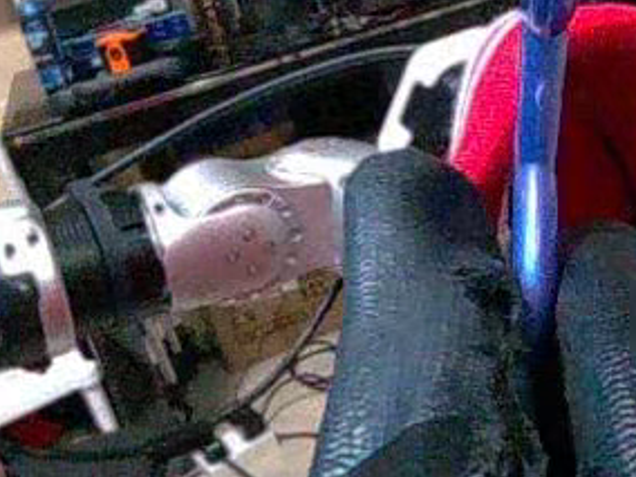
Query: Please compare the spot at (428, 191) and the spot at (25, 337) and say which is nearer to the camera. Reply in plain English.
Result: It's the spot at (428, 191).
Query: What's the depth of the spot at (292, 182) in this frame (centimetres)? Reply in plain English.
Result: It's roughly 39.2cm from the lens.
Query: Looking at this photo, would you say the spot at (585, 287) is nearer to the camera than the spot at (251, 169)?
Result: Yes.
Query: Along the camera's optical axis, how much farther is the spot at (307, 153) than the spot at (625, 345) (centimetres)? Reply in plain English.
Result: Around 33.9cm deeper.
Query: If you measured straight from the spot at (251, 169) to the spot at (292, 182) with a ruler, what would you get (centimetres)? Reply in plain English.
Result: Close to 2.3cm.
